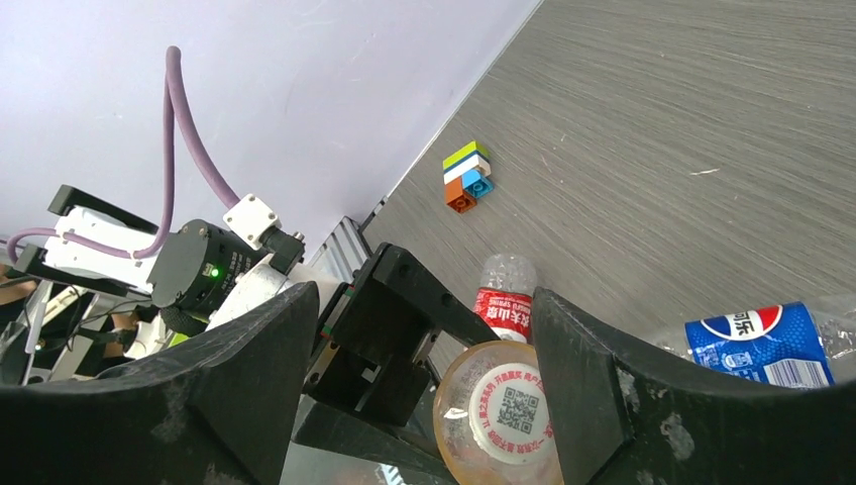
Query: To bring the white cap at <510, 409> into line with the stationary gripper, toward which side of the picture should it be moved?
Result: left
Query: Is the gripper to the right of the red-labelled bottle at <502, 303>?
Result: nope
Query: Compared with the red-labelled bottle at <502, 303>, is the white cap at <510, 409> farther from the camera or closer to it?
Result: closer
